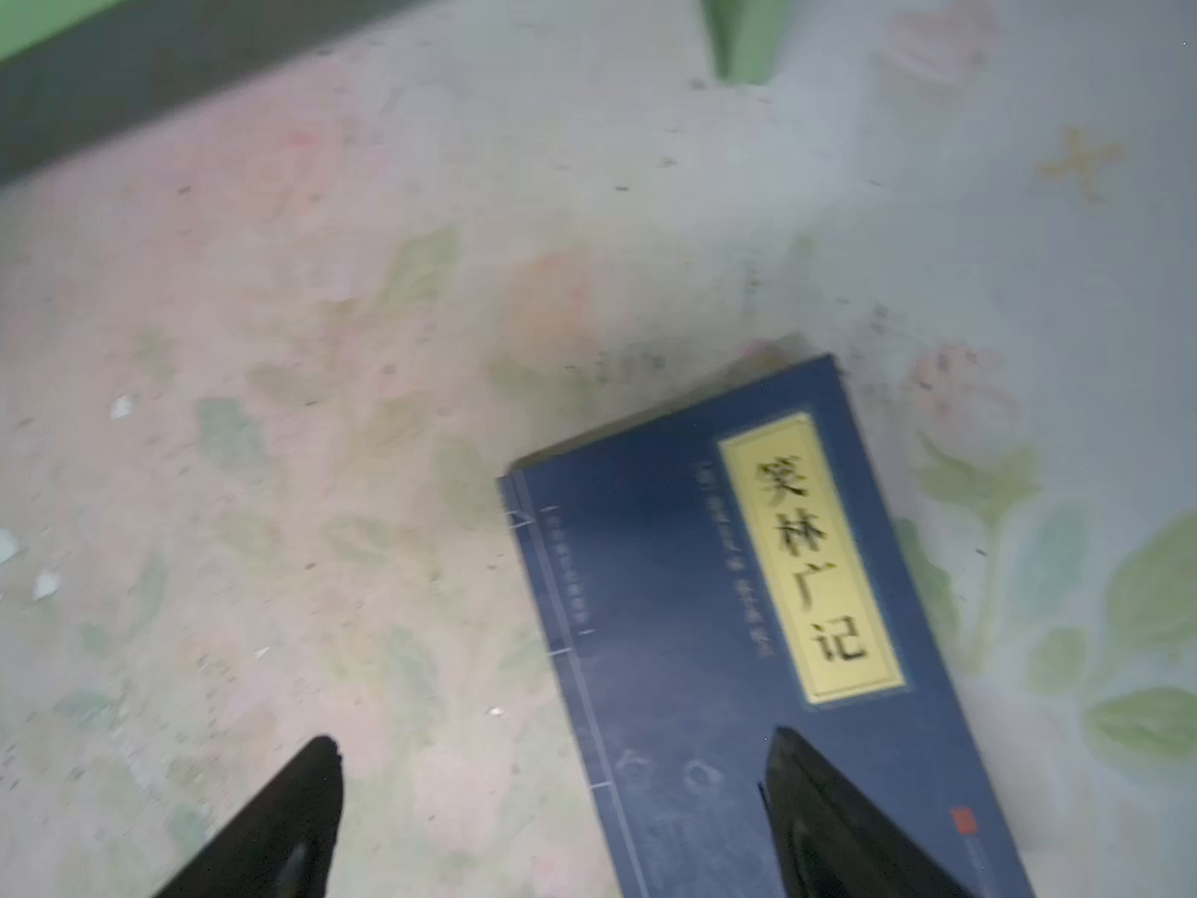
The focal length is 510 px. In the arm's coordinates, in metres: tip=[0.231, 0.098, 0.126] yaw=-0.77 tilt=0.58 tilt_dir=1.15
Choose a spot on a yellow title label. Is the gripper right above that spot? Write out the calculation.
Yellow title label: at (845, 659)
Going straight down, the gripper lands at: (599, 632)
Gap right in the image ≈ 0.084 m
Gap up in the image ≈ -0.005 m
Image right, in the arm's axes = (cos(yaw), sin(yaw)) = (cos(-0.77), sin(-0.77)) = (0.718, -0.696)
Image up, in the arm's axes = (-sin(yaw), cos(yaw)) = (0.696, 0.718)
Move = gap right * image right + gap up * image up = 0.084 * (0.718, -0.696) + (-0.005) * (0.696, 0.718) = (0.057, -0.062) m
New position = tip + move = (0.231, 0.098) + (0.057, -0.062) = (0.288, 0.036) m
Length of the move = sqrt(0.057^2 + (-0.062)^2) = 0.084 m
Lined up (within 0.02 m)? 0.084 >= 0.02, so no
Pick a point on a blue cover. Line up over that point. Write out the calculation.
Blue cover: at (675, 700)
Going straight down, the gripper lands at: (599, 632)
Gap right in the image ≈ 0.028 m
Gap up in the image ≈ -0.022 m
Image right, in the arm's axes = (cos(yaw), sin(yaw)) = (cos(-0.77), sin(-0.77)) = (0.718, -0.696)
Image up, in the arm's axes = (-sin(yaw), cos(yaw)) = (0.696, 0.718)
Move = gap right * image right + gap up * image up = 0.028 * (0.718, -0.696) + (-0.022) * (0.696, 0.718) = (0.005, -0.035) m
New position = tip + move = (0.231, 0.098) + (0.005, -0.035) = (0.236, 0.063) m
Length of the move = sqrt(0.005^2 + (-0.035)^2) = 0.035 m
Lined up before the move (within 0.02 m)? 0.035 >= 0.02, so no
